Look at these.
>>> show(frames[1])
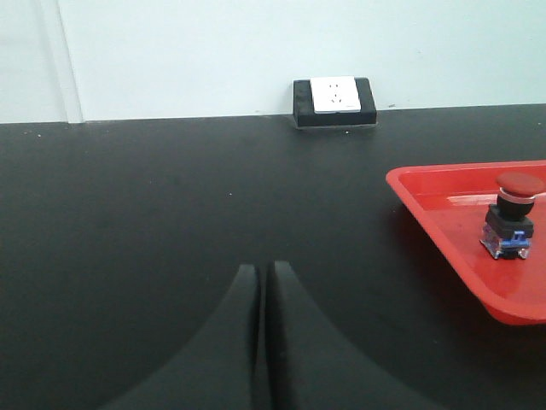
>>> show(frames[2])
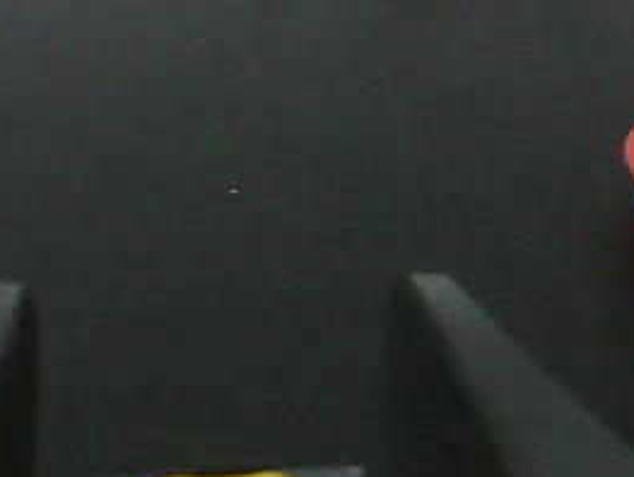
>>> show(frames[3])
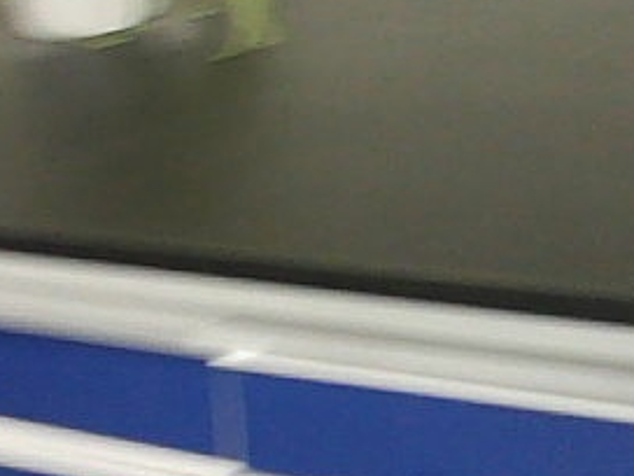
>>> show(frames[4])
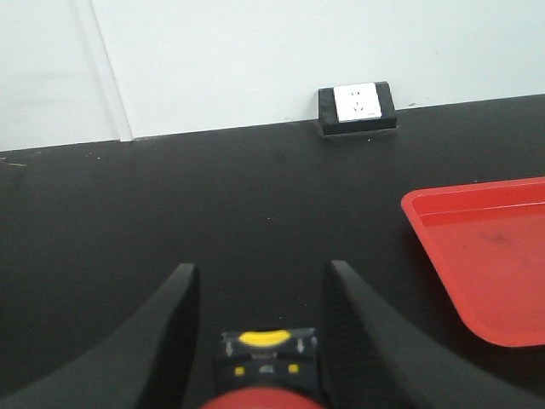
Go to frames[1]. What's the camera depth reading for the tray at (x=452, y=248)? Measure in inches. Depth: 14.4 in.
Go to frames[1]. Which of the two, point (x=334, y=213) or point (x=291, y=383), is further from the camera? Point (x=334, y=213) is further.
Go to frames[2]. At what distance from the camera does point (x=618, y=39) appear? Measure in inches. I'd say 27.8 in.
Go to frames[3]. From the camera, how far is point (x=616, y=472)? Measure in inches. About 30.5 in.
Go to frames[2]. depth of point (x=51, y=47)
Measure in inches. 29.3 in, roughly.
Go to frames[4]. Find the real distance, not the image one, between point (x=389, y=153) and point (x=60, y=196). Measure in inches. Around 23.5 in, point to point.
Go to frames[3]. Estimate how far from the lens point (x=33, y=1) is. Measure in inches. 44.2 in.
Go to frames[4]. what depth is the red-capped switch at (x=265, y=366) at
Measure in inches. 3.7 in or so.
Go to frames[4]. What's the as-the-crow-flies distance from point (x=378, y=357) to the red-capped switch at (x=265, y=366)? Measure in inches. Somewhere around 1.2 in.
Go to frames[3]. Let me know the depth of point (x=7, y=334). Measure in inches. 32.1 in, roughly.
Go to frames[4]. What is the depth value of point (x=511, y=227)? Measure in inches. It's roughly 21.9 in from the lens.
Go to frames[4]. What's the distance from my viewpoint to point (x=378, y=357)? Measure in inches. Maybe 2.9 in.
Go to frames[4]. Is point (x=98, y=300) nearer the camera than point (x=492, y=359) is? No
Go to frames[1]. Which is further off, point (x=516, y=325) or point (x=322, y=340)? Point (x=516, y=325) is further.
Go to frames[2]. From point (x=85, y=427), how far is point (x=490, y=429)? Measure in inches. The distance is about 17.0 in.
